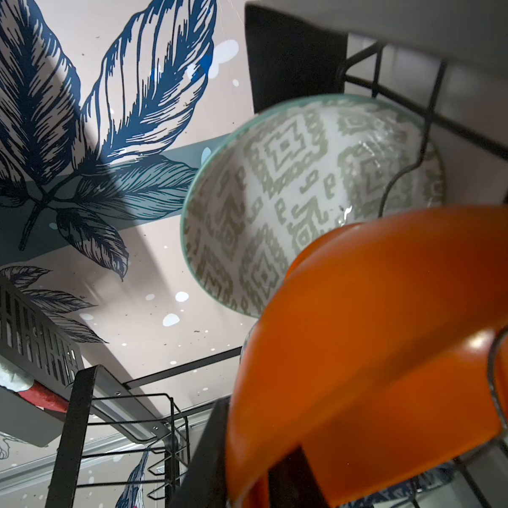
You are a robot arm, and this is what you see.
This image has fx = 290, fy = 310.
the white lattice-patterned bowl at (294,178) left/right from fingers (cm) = 2.8 right
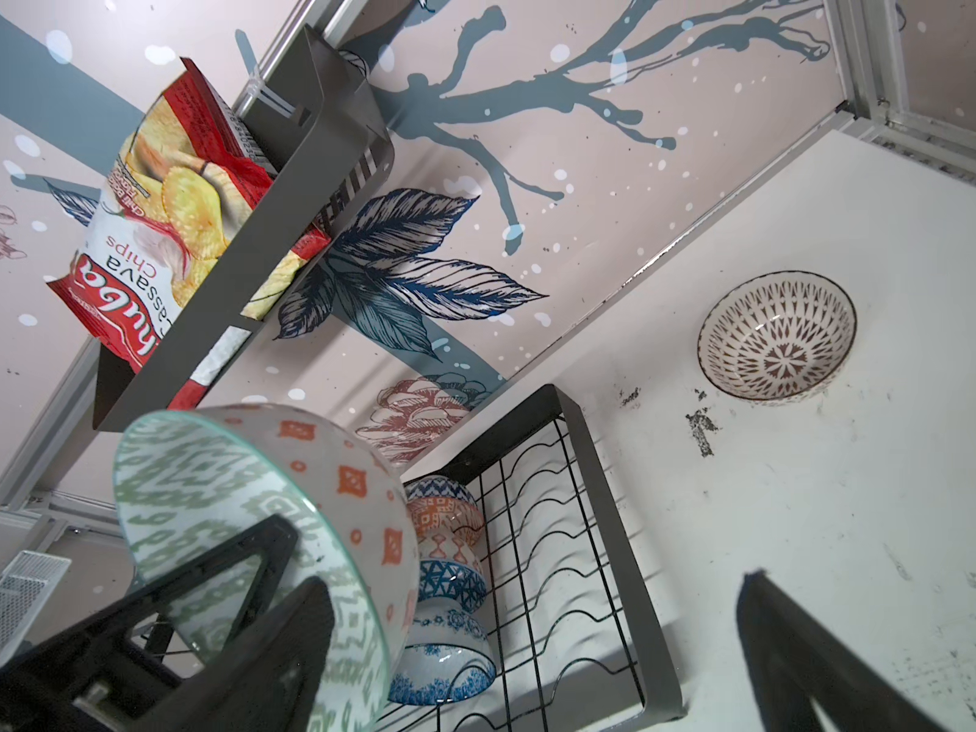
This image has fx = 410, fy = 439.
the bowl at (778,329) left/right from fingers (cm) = 22.5 right
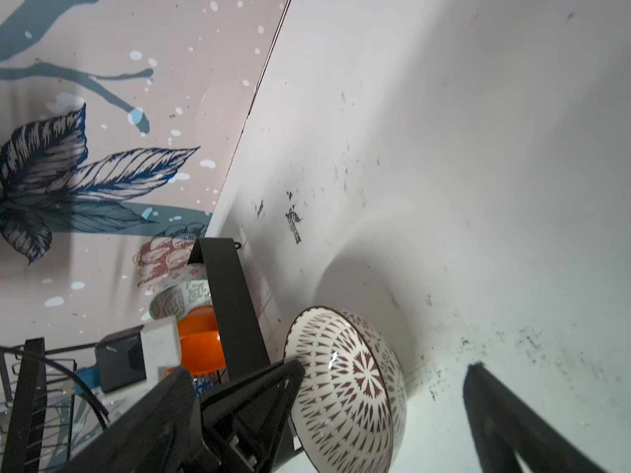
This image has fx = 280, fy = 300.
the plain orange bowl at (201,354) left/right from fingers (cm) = 18.3 left
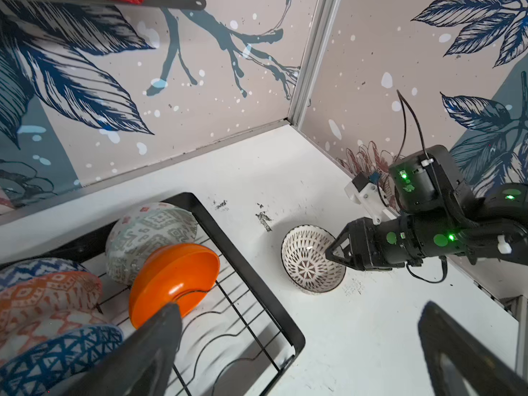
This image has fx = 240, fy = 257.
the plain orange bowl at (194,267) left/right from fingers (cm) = 14.1 left
